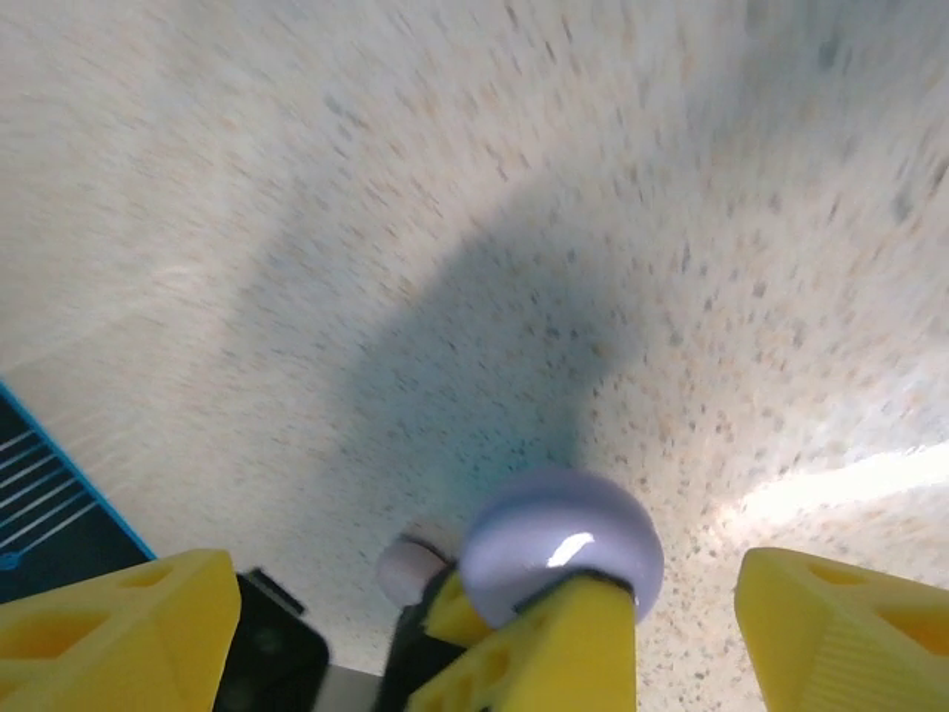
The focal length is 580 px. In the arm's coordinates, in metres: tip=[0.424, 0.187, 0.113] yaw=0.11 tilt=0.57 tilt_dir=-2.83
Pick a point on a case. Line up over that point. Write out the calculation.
Case: at (562, 536)
Where the gripper would land: (675, 316)
Gap right in the image: about 0.000 m
Gap up in the image: about -0.021 m
Image right, in the arm's axes = (cos(yaw), sin(yaw)) = (cos(0.11), sin(0.11)) = (0.994, 0.110)
Image up, in the arm's axes = (-sin(yaw), cos(yaw)) = (-0.110, 0.994)
Move = gap right * image right + gap up * image up = 0.000 * (0.994, 0.110) + (-0.021) * (-0.110, 0.994) = (0.002, -0.021) m
Target = tip + move = (0.424, 0.187) + (0.002, -0.021) = (0.426, 0.166) m
Distance to move = sqrt(0.002^2 + (-0.021)^2) = 0.021 m
Lined up to begin with (within 0.02 m)? 0.021 >= 0.02, so no
